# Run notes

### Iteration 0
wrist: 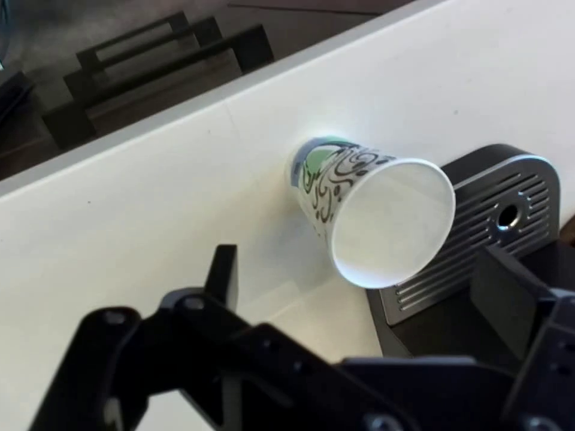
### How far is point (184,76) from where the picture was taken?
About 424 millimeters.

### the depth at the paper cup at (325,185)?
About 285 millimeters.

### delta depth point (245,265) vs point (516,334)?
About 256 millimeters.

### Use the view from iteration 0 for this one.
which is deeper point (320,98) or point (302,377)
Point (320,98).

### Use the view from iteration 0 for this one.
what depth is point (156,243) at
About 350 millimeters.


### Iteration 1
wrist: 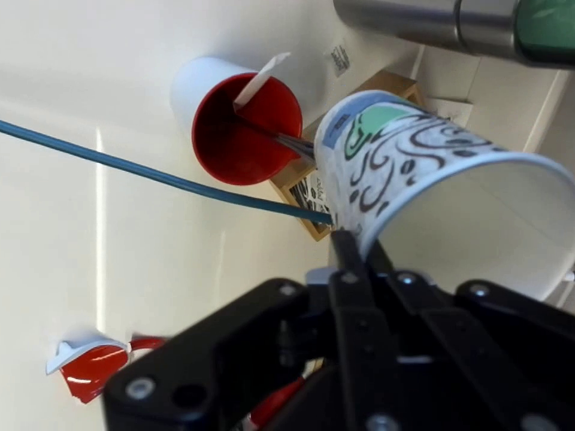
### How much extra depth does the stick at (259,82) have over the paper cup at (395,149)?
About 168 millimeters.


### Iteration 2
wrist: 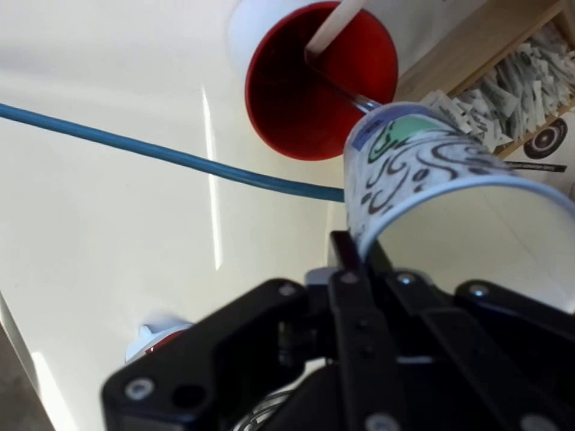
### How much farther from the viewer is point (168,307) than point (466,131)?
About 136 millimeters.

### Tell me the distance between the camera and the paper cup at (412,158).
About 159 millimeters.

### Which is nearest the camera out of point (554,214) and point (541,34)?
Point (554,214).


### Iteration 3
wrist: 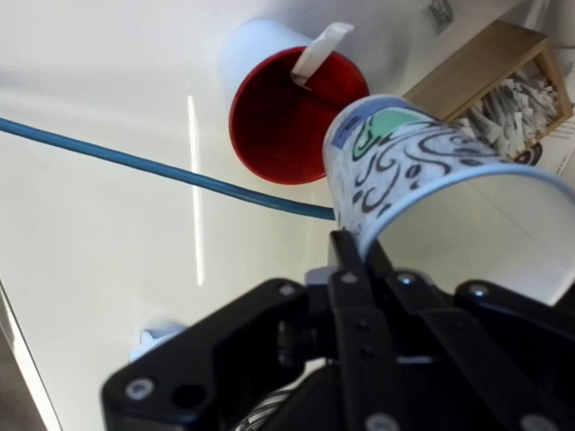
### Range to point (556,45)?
About 419 millimeters.

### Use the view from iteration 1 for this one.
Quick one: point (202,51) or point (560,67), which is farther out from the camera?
Point (202,51).

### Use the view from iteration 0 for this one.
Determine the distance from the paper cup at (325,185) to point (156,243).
About 151 millimeters.

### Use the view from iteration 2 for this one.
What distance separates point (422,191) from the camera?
About 141 millimeters.

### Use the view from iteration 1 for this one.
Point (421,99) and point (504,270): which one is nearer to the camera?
Point (504,270).

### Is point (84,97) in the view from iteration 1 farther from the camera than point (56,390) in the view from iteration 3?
Nope.

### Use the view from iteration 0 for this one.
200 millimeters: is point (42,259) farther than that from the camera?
Yep.

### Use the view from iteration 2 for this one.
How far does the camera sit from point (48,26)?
About 295 millimeters.

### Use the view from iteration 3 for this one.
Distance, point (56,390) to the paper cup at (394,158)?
About 519 millimeters.

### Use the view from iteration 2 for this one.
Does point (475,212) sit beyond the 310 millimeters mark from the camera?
Nope.

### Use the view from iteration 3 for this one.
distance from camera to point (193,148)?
About 382 millimeters.

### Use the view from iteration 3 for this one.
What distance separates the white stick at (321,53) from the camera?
About 232 millimeters.

